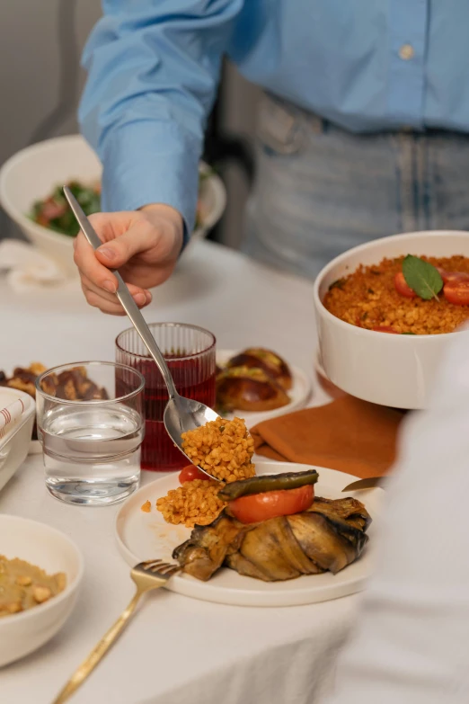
I'm curious how long the white dinner plate at <226, 580> is.
approx. 18.6 centimeters
The glass of water at <92, 430>: how wide?
approx. 8.4 centimeters
How wide do my fingers need to spread to hold the shirt cuff at <150, 169>?
approx. 10.8 centimeters
Judging by the image, how wide do you think the glass of red drink at <184, 373> is?
approx. 8.5 centimeters
How much is the distance from the glass of red drink at <184, 373> to the white dinner plate at <226, 580>?
approx. 23.0 centimeters
Compute the norm of the vector from the glass of water at <92, 430> to the orange cloth napkin at <333, 437>.
approx. 22.4 centimeters
